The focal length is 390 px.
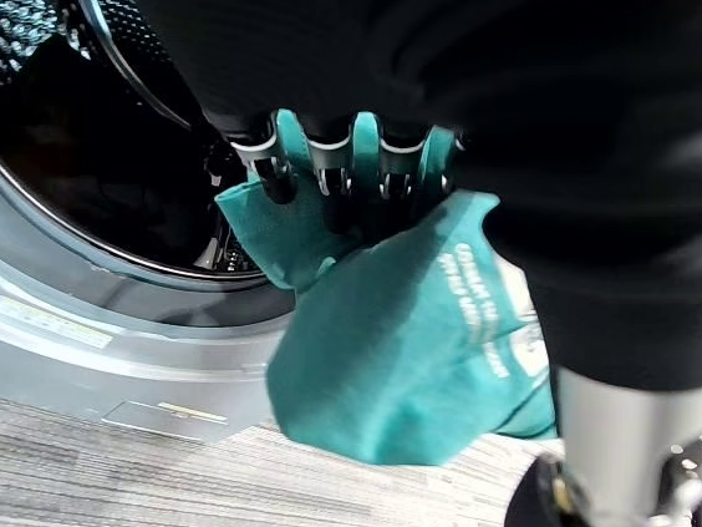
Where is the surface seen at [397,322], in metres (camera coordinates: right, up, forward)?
(0.014, -0.017, 0.113)

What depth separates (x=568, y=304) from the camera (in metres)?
0.076

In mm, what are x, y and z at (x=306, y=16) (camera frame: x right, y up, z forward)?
(-7, 40, 66)

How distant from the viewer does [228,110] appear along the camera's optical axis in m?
0.096

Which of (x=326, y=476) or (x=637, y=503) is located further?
(x=326, y=476)

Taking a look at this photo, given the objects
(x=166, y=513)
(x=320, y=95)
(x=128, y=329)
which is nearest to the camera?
(x=320, y=95)

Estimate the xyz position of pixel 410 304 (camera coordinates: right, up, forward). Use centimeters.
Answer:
(1.8, -1.2, 11.2)

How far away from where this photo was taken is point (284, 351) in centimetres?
13.6

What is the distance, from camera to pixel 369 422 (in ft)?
0.386

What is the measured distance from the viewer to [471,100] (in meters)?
0.062

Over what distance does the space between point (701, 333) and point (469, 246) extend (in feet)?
0.179

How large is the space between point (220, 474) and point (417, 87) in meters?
0.686

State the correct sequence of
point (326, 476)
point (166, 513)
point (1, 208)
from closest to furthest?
1. point (1, 208)
2. point (166, 513)
3. point (326, 476)

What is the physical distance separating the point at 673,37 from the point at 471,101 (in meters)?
0.026

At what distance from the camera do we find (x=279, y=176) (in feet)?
0.466

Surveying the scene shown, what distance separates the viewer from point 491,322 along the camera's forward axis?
4.50 inches

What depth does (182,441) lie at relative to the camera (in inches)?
23.16

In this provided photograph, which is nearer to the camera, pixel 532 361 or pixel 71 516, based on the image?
pixel 532 361

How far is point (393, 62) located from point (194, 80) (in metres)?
0.046

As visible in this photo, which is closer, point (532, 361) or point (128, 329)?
point (532, 361)

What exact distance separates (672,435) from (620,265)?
0.058 m

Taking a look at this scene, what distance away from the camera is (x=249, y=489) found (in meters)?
0.627

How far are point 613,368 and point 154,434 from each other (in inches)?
24.77
